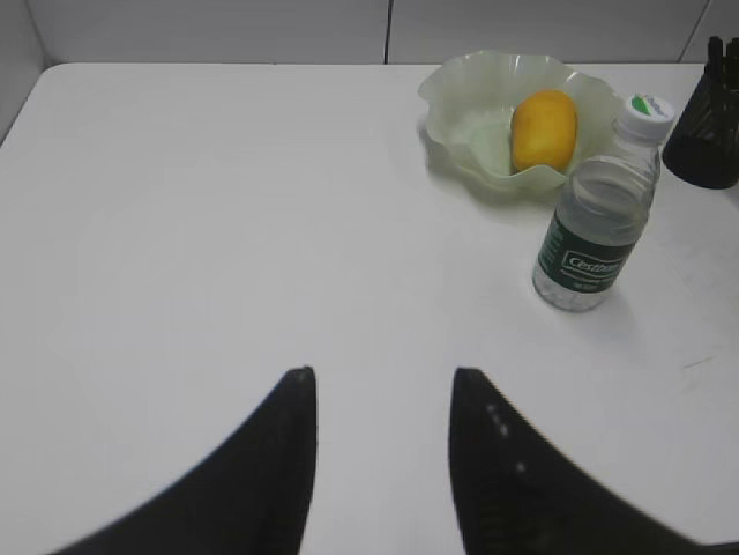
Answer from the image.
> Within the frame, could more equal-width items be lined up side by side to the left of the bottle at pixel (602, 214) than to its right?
yes
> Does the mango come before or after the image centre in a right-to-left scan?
before
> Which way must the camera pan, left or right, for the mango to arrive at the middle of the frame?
right
